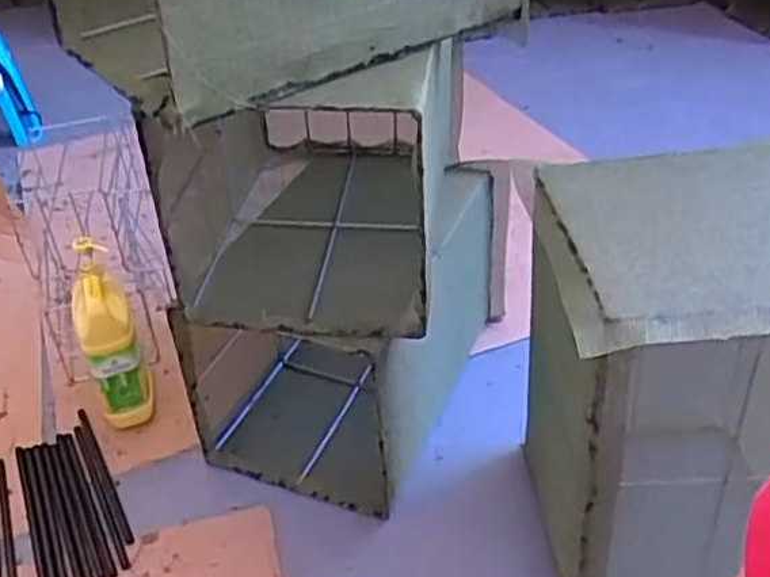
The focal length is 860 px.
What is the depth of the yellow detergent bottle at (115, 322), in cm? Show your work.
Edges: (80, 237), (134, 428)
Actual size ≈ 27.8 cm
Size in pixels = sqrt((134 - 80)^2 + (428 - 237)^2) = 198 px
Depth = focal length * actual size / size in pixels = 860 * 27.8 / 198 = 120.7 cm
